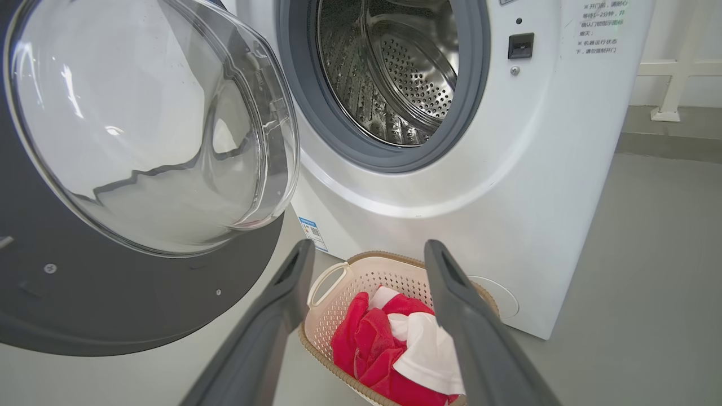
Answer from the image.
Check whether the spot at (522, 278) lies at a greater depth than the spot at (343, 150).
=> No.
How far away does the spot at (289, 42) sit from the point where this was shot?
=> Approximately 43.3cm.
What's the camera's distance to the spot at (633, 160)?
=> Approximately 80.3cm.
